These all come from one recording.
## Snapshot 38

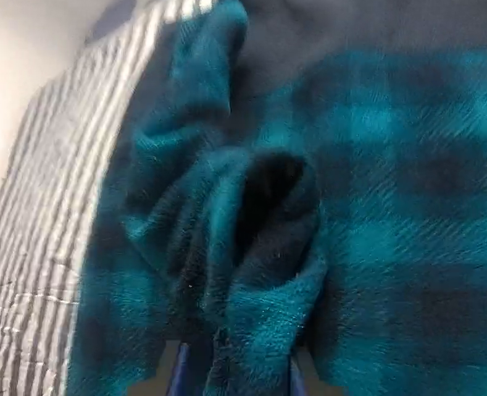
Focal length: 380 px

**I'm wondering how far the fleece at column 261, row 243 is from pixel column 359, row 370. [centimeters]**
5.7

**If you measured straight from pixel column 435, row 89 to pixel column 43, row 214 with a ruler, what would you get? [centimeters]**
31.4

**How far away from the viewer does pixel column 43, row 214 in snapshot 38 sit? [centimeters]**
30.8

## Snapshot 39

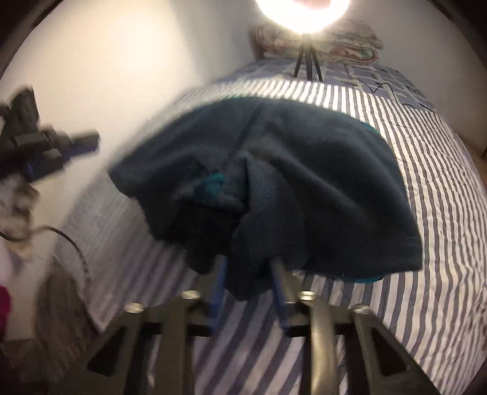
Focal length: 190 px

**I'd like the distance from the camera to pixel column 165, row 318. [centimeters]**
5.9

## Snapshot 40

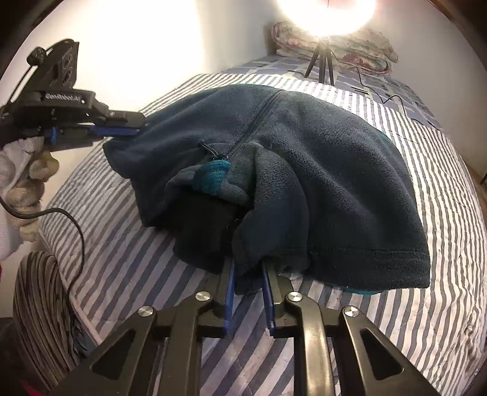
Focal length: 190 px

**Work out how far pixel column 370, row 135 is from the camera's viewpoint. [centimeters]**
11.9

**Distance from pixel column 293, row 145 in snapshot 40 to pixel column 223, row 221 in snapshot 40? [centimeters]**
7.1

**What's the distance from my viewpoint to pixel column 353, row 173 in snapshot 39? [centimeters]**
10.3

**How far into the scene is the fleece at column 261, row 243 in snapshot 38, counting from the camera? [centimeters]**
13.6

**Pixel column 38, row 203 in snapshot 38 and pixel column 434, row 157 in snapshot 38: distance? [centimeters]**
33.3

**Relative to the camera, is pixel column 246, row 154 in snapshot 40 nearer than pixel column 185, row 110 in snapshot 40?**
Yes.

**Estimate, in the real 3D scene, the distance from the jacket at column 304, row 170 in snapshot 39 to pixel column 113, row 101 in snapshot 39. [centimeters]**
60.6

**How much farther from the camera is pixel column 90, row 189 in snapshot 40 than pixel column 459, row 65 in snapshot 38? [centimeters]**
9.7

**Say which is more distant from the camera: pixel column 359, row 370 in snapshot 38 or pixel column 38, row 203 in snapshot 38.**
pixel column 38, row 203 in snapshot 38

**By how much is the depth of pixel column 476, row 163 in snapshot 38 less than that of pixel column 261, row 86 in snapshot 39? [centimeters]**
32.9

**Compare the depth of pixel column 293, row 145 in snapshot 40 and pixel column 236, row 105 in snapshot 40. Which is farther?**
pixel column 236, row 105 in snapshot 40

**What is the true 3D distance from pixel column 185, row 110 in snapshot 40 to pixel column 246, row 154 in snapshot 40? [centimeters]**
9.9

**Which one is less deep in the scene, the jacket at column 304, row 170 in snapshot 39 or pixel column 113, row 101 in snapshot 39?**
jacket at column 304, row 170 in snapshot 39

